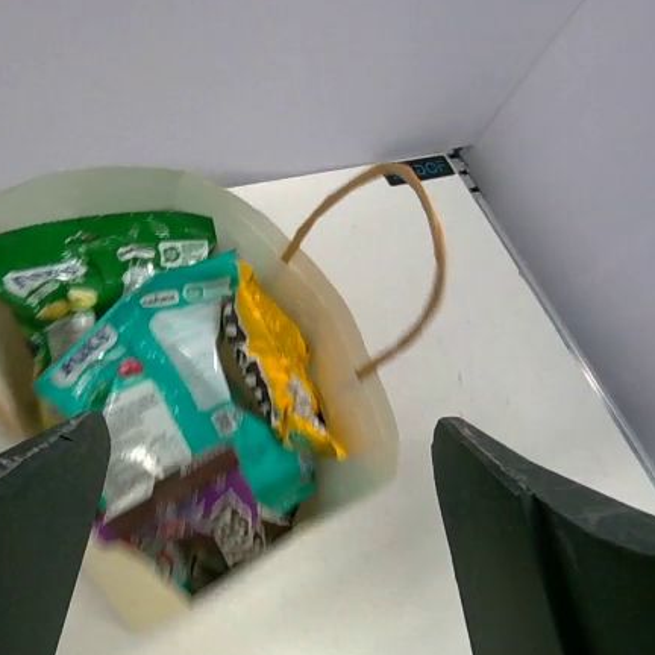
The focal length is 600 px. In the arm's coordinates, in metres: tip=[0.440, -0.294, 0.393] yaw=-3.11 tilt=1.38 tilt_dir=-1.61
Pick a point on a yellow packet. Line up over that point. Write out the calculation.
Yellow packet: at (267, 341)
Where the gripper would land: (185, 530)
Offset right in the image ≈ 0.035 m
Offset up in the image ≈ 0.101 m
Image right, in the arm's axes = (cos(yaw), sin(yaw)) = (cos(-3.11), sin(-3.11)) = (-1.000, -0.032)
Image up, in the arm's axes = (-sin(yaw), cos(yaw)) = (0.032, -1.000)
Move = offset right · image right + offset up · image up = 0.035 · (-1.000, -0.032) + 0.101 · (0.032, -1.000) = (-0.032, -0.102) m
Target = tip + move = (0.440, -0.294) + (-0.032, -0.102) = (0.408, -0.396) m
Length of the move = √((-0.032)² + (-0.102)²) = 0.107 m
Already lined up (within 0.02 m)? 0.107 ≥ 0.02, so no
